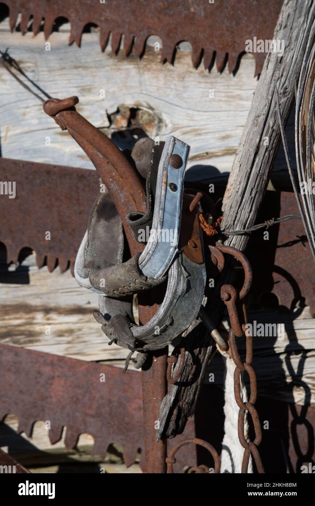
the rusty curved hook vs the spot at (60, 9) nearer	the rusty curved hook
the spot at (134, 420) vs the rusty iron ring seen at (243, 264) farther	the spot at (134, 420)
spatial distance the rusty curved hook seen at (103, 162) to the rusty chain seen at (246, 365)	0.41m
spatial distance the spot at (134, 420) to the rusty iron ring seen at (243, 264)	0.51m
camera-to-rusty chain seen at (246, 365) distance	1.37m
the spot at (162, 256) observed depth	1.28m
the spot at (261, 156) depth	1.46m
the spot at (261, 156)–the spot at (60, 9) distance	0.54m
